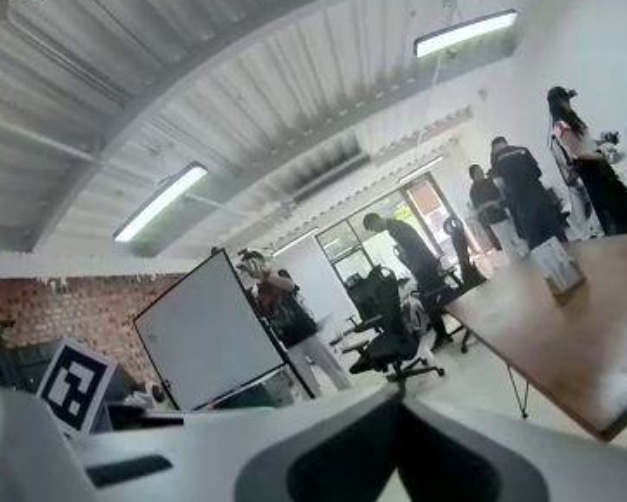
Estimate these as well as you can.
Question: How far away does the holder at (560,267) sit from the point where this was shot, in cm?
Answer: around 48.9 centimetres

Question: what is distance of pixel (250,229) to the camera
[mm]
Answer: around 4772 millimetres

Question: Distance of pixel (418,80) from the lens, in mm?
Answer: around 2816 millimetres

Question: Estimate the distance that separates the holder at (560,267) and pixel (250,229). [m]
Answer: around 4.648 metres

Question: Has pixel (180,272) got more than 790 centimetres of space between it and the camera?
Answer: no

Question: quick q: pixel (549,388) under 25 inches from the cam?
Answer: yes

